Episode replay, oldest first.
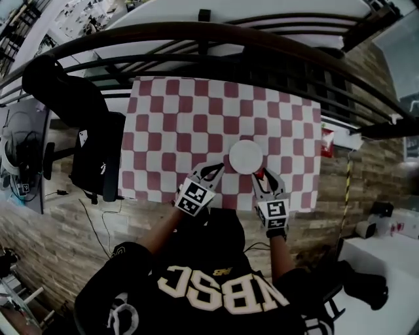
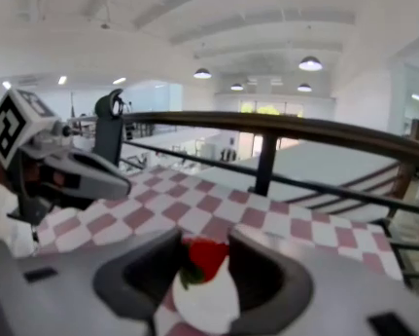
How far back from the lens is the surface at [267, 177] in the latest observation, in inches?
~21.8 inches.

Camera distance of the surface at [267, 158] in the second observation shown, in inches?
~21.0 inches.

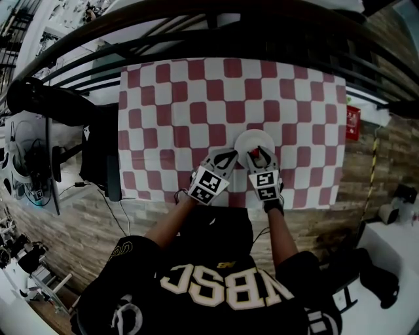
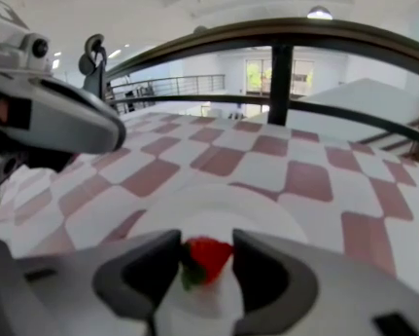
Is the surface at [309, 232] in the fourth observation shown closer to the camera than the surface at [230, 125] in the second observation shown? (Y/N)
Y.

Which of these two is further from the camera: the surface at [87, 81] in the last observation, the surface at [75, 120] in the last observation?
The surface at [87, 81] in the last observation.

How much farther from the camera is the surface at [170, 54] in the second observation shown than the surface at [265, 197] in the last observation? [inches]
173.1 inches.

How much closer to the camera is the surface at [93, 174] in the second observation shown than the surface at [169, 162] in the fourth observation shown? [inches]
4.1 inches.

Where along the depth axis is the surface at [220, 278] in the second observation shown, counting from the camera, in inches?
~9.8 inches.

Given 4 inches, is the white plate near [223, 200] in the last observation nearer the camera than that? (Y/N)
N.

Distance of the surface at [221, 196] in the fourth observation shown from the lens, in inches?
~6.2 inches.

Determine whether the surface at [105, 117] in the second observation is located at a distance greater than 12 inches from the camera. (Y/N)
Y.

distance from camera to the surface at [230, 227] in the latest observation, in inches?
~5.4 inches.

